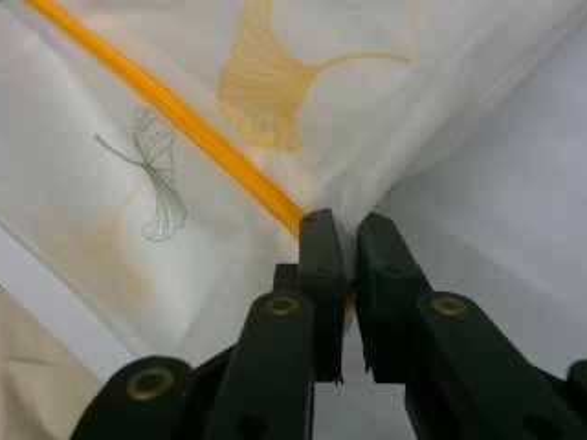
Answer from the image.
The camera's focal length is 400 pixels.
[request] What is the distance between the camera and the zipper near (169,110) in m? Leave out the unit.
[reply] 0.176
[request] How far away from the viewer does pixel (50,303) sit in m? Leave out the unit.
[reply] 0.172
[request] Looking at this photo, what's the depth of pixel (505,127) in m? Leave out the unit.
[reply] 0.147
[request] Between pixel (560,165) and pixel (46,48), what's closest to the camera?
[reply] pixel (560,165)
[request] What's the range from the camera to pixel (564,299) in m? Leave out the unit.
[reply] 0.134
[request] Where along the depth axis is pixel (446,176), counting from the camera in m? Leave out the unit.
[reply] 0.149
